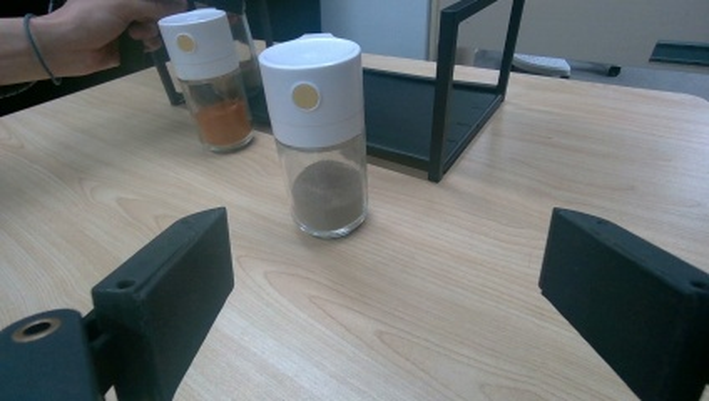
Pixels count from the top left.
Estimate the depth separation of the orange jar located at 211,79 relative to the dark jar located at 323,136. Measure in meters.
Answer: Approximately 0.128 m
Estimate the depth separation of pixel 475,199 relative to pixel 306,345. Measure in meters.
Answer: Approximately 0.099 m
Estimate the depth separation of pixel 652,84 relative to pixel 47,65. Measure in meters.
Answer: Approximately 1.599 m
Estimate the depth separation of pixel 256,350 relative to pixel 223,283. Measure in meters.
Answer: Approximately 0.124 m
